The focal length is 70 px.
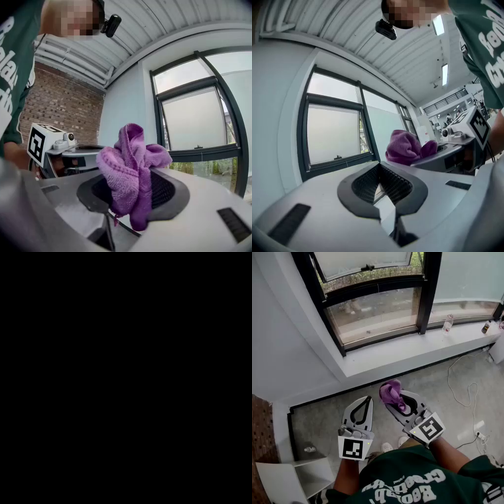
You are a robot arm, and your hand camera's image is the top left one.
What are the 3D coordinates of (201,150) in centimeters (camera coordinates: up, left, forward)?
(-22.6, -70.7, 47.7)

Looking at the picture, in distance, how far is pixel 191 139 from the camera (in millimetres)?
709

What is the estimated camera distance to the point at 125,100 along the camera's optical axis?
1.088 metres

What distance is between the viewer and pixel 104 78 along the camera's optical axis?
142.6cm

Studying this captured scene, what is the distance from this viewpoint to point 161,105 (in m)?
0.968

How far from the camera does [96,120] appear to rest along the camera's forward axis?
1.535 meters

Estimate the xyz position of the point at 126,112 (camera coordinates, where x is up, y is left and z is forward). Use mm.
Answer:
(184, -2, 1002)

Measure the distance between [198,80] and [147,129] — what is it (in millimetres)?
882

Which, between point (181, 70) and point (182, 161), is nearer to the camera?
point (182, 161)

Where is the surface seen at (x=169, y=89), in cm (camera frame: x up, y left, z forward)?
(50.7, -58.1, 85.1)

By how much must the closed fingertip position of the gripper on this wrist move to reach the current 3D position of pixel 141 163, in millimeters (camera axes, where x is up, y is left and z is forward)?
(10, -13, -23)

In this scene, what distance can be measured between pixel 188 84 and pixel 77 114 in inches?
71.36

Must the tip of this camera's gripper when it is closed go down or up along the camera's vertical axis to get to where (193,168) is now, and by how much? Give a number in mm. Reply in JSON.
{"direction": "down", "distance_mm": 413}

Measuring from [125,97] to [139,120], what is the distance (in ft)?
1.728

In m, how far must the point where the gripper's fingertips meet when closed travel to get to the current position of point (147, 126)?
0.659

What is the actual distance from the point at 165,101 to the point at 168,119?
0.272m

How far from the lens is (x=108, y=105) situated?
1.470m

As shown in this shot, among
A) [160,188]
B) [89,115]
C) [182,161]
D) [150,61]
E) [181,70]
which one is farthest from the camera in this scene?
[89,115]

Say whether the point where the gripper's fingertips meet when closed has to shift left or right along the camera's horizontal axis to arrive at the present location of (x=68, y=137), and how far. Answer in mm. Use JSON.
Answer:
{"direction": "left", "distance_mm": 165}

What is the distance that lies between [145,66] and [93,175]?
1.557m

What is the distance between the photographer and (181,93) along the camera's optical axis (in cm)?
75.5

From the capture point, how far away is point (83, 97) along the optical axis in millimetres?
1404

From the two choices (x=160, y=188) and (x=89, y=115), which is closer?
(x=160, y=188)

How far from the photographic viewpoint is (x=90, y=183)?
5.3 cm

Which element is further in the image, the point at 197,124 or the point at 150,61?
the point at 150,61

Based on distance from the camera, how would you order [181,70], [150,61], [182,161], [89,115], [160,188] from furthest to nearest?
[89,115], [150,61], [181,70], [182,161], [160,188]

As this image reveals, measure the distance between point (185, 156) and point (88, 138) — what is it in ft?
5.029
